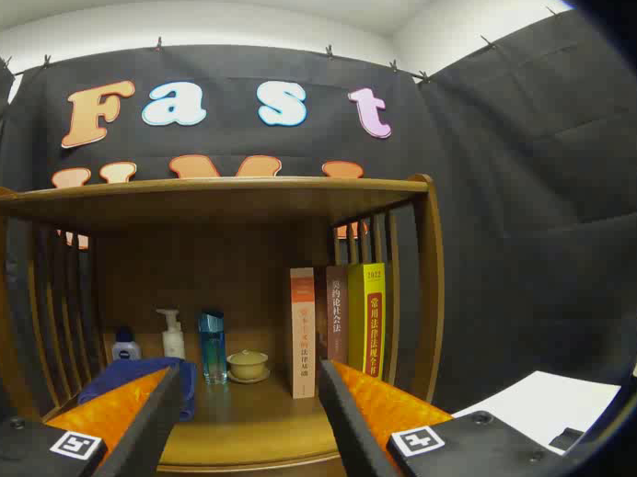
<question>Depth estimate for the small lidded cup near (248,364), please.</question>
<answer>about 20.4 in</answer>
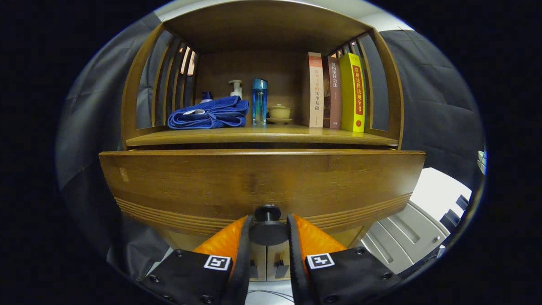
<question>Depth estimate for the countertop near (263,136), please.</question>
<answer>about 7.9 in</answer>
